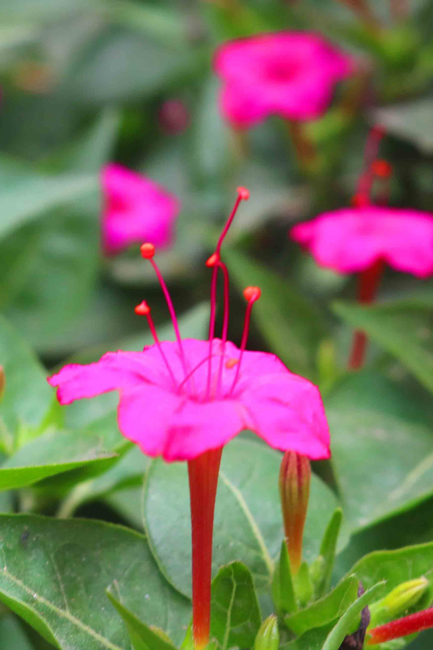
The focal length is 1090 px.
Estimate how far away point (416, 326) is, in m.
0.15
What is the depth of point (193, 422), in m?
0.09
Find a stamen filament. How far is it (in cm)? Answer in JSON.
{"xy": [149, 256], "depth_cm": 11.3}
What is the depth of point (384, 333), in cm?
14.3
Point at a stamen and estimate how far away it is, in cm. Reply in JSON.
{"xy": [214, 281], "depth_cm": 11.8}
